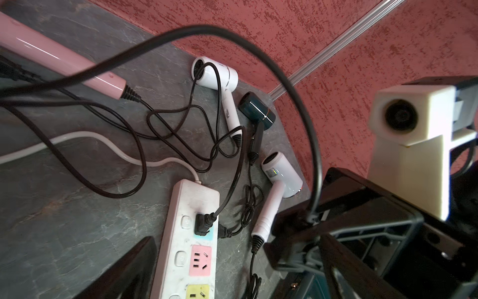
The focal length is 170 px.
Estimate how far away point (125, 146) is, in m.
0.254
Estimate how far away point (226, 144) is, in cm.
42.6
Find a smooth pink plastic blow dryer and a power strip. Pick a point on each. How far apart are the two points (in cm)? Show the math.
Smooth pink plastic blow dryer: at (45, 54), depth: about 19.8 cm
Power strip: at (185, 276), depth: about 21.1 cm
Offset in the image plane: about 30.2 cm
Depth offset = 21.1 - 19.8 = 1.3 cm
Total distance = sqrt(offset in the image plane^2 + depth offset^2) = sqrt(30.2^2 + 1.3^2) = 30.2 cm
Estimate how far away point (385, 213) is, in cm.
10.9
